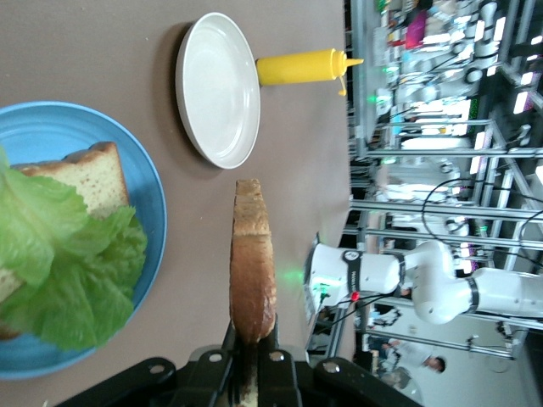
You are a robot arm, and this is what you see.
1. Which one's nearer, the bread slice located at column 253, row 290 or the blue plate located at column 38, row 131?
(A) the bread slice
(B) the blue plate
(A)
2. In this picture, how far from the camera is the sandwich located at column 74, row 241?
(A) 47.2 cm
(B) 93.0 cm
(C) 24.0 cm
(C)
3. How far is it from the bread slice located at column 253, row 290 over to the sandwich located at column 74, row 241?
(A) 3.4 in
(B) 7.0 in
(B)
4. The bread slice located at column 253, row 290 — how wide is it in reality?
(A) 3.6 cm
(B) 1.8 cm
(B)
